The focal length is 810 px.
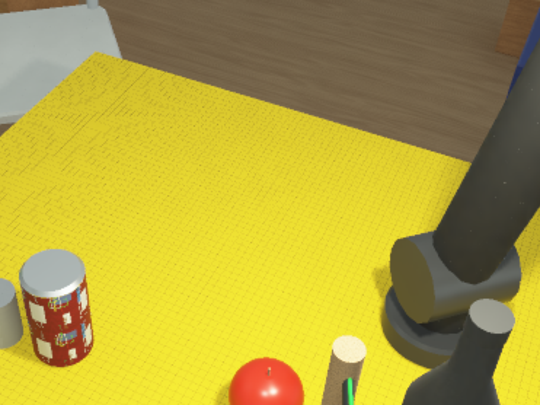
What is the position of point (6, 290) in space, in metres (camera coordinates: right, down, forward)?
(-0.280, 0.094, 0.842)

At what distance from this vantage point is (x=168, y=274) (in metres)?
0.966

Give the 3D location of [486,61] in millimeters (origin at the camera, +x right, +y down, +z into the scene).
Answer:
(717, -467, 2775)

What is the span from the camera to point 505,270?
2.752 feet

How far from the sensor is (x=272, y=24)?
2874mm

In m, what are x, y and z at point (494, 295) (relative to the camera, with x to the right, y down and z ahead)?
(0.226, 0.094, 0.844)

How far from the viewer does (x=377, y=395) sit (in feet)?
2.836

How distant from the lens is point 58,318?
798mm

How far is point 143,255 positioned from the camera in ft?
3.235

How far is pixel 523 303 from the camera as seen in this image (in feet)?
3.203

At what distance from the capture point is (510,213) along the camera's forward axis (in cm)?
73.1

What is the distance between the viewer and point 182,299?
94.0cm
